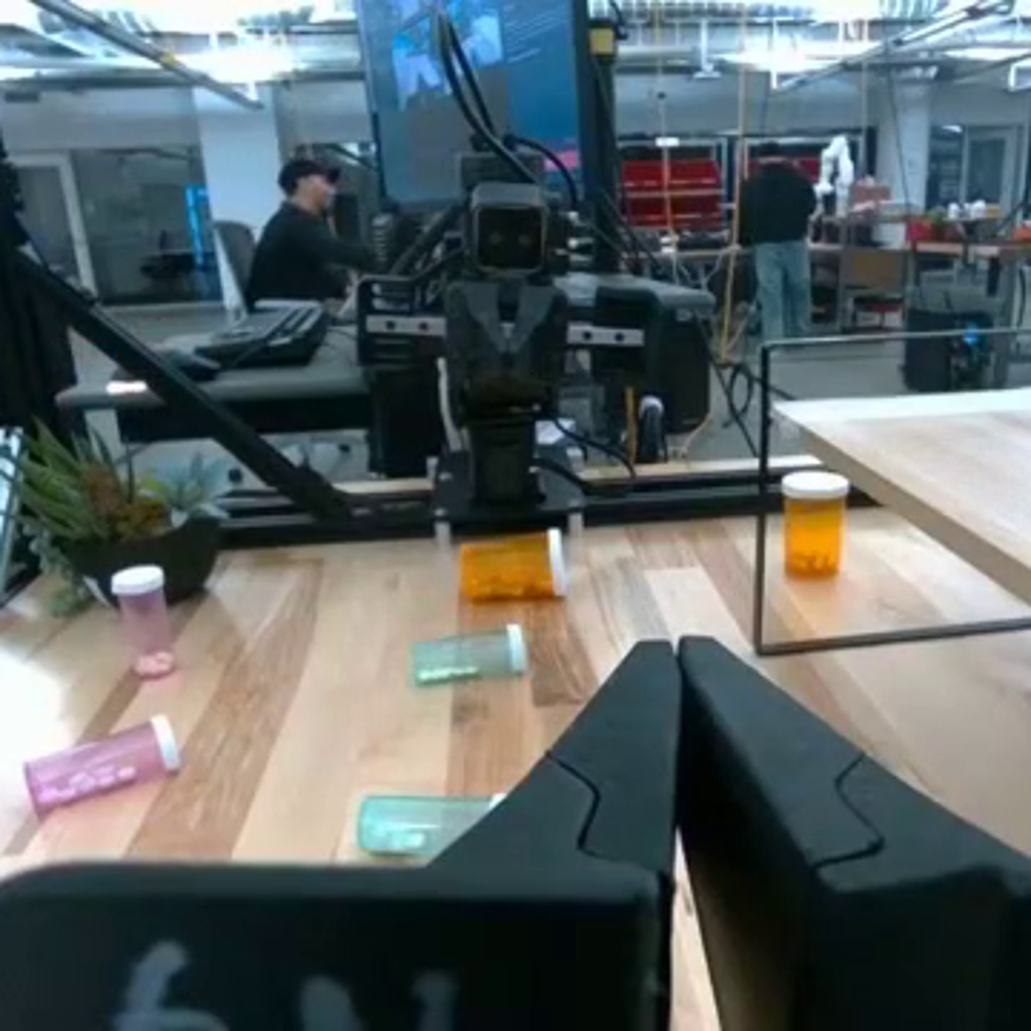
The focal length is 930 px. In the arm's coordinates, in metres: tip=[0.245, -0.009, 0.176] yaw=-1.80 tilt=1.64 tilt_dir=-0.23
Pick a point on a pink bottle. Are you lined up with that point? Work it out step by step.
Pink bottle: at (127, 760)
Spot straight below the gripper: below the picture
Offset right in the picture ~ -0.235 m
Offset up in the picture ~ 0.282 m
Picture right, in the arm's axes = (cos(yaw), sin(yaw)) = (cos(-1.80), sin(-1.80)) = (-0.227, -0.974)
Picture up, in the arm's axes = (-sin(yaw), cos(yaw)) = (0.974, -0.227)
Move = offset right * picture right + offset up * picture up = -0.235 * (-0.227, -0.974) + 0.282 * (0.974, -0.227) = (0.328, 0.165) m
Goal = tip + move = (0.245, -0.009) + (0.328, 0.165) = (0.573, 0.156) m
Distance to move = sqrt(0.328**2 + 0.165**2) = 0.367 m
Lined up (within 0.02 m)? 0.367 >= 0.02, so no
